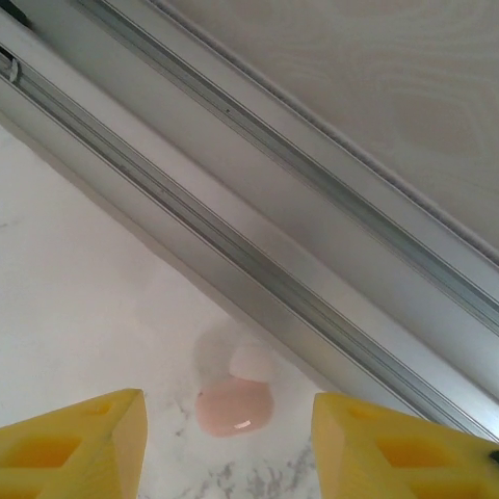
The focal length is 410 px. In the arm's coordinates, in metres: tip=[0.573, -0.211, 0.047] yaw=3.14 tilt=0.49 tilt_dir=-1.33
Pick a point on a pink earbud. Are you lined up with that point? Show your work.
Pink earbud: pixel (229, 404)
Where the gripper would land: (243, 377)
Offset right in the image ≈ -0.004 m
Offset up in the image ≈ -0.007 m
Image right, in the arm's axes = (cos(yaw), sin(yaw)) = (cos(3.14), sin(3.14)) = (-1.000, 0.002)
Image up, in the arm's axes = (-sin(yaw), cos(yaw)) = (-0.002, -1.000)
Move = offset right · image right + offset up · image up = -0.004 · (-1.000, 0.002) + (-0.007) · (-0.002, -1.000) = (0.004, 0.007) m
Target = tip + move = (0.573, -0.211) + (0.004, 0.007) = (0.577, -0.204) m
Length of the move = √(0.004² + 0.007²) = 0.008 m
Lined up (within 0.02 m)? 0.008 < 0.02, so yes
